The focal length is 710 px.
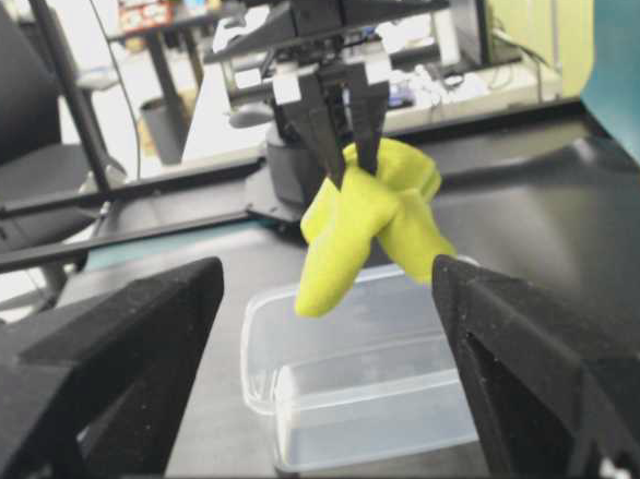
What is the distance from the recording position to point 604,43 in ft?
2.657

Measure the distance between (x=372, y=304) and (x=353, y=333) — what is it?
2.9 cm

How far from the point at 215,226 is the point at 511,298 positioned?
0.718 metres

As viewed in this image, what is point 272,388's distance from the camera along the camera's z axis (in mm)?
558

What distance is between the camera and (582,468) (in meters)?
0.086

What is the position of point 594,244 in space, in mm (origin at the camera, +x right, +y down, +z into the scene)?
(254, 5, 657)

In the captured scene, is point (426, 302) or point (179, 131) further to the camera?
point (179, 131)

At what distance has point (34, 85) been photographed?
5.413ft

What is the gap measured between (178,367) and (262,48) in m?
0.303

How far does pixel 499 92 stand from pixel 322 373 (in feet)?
2.478

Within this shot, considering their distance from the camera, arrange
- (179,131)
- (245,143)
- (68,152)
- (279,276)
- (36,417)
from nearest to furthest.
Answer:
1. (36,417)
2. (279,276)
3. (245,143)
4. (68,152)
5. (179,131)

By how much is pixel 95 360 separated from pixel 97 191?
89.0cm

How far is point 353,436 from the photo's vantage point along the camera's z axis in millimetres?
460

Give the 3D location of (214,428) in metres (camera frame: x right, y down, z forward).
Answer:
(-0.082, 0.147, 0.549)

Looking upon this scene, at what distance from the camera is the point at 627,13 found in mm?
741

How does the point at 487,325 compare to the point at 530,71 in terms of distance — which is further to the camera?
the point at 530,71

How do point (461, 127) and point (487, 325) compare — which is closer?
point (487, 325)

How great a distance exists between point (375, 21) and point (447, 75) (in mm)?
919

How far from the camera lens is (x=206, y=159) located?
1.157m

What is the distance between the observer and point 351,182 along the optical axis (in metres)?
0.414

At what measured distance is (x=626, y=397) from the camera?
7.9cm

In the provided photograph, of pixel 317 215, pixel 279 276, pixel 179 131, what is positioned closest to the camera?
pixel 317 215

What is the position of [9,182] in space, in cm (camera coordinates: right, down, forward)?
(-69.4, -12.7, 157.9)
